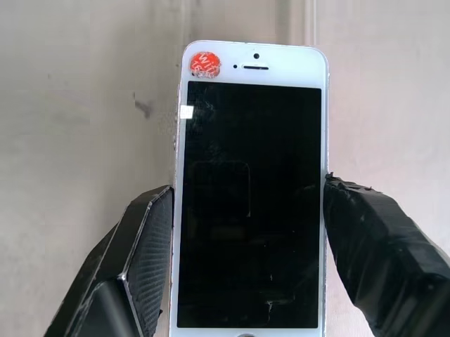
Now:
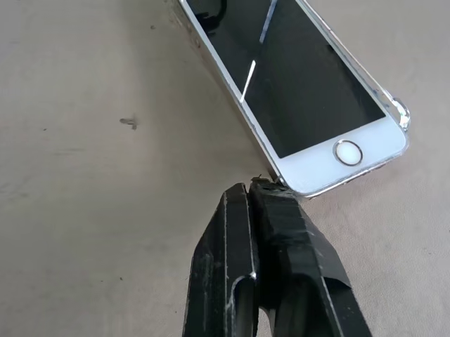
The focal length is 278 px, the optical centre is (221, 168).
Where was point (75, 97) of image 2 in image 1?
[90, 49]
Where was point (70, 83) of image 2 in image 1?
[88, 30]
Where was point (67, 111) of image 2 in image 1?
[78, 63]
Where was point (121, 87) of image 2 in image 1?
[143, 56]
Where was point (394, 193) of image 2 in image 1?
hidden
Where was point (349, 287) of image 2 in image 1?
on the gripper
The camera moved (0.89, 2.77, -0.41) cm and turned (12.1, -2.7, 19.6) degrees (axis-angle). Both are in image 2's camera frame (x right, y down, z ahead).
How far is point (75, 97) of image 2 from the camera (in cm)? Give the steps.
In image 1: (90, 49)
Lens distortion: small
With the camera's turn undone = (90, 49) rotated by (-12.1, 2.7, -19.6) degrees = (91, 158)
Disparity in y = 158 - 97 = 61 px
Pixels from centre = 158 - 168 = -10 px
Depth = (focal length · move down - pixels from centre · move ahead) / disparity = (278 · 2.77 - (-10) · (-0.41)) / 61 = (770.06 - 4.1) / 61 = 765.96 / 61 = 12.6 cm
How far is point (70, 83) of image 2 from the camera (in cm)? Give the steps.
In image 1: (88, 30)
Lens distortion: small
With the camera's turn undone = (88, 30) rotated by (-12.1, 2.7, -19.6) degrees = (85, 143)
Disparity in y = 143 - 83 = 60 px
Pixels from centre = 143 - 168 = -25 px
Depth = (focal length · move down - pixels from centre · move ahead) / disparity = (278 · 2.77 - (-25) · (-0.41)) / 60 = (770.06 - 10.25) / 60 = 759.81 / 60 = 12.7 cm
